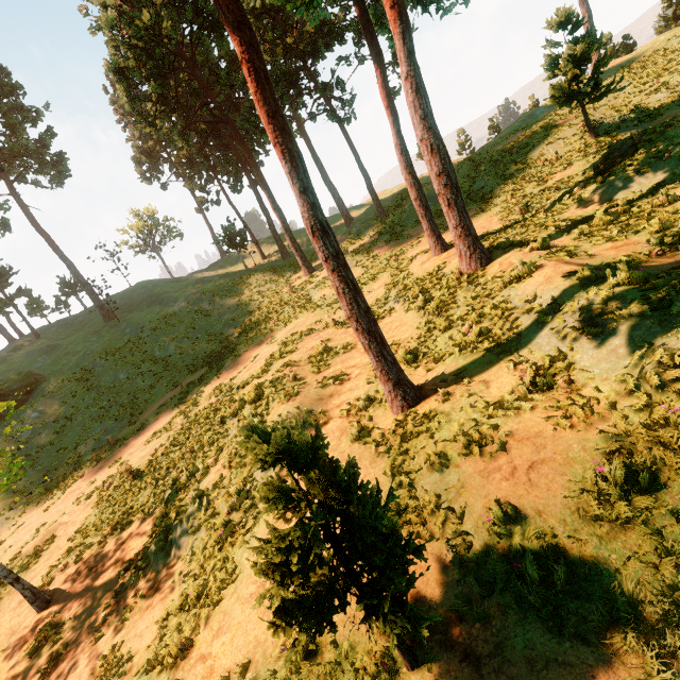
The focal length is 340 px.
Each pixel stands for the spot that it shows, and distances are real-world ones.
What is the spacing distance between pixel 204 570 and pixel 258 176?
2671 centimetres

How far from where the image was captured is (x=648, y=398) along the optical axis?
4914 mm

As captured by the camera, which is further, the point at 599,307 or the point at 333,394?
the point at 333,394

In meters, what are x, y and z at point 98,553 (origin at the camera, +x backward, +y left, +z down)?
(-11.95, 8.49, 7.48)

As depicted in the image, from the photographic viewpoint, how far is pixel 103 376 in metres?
29.3

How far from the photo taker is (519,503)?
16.0 ft

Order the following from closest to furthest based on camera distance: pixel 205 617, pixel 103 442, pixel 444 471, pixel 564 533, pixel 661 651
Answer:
pixel 661 651 → pixel 564 533 → pixel 444 471 → pixel 205 617 → pixel 103 442

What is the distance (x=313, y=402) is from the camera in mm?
10742

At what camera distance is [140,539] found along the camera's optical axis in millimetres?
11438

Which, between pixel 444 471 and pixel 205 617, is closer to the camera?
pixel 444 471

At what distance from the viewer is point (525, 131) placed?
26.6 m

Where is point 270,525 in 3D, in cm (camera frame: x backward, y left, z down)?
(-350, 72, 191)

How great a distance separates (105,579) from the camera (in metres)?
10.5

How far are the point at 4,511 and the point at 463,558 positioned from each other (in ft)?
95.5

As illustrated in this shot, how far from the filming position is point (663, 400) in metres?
4.60

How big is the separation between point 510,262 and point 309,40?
26608 mm

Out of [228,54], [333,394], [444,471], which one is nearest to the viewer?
[444,471]

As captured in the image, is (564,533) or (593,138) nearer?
(564,533)

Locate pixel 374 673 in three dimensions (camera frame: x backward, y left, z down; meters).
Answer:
(-4.22, -0.43, 4.13)

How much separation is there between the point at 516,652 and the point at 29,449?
1321 inches

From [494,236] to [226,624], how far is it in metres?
16.0

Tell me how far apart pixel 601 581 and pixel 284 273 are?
33209 mm

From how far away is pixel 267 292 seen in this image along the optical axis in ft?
105
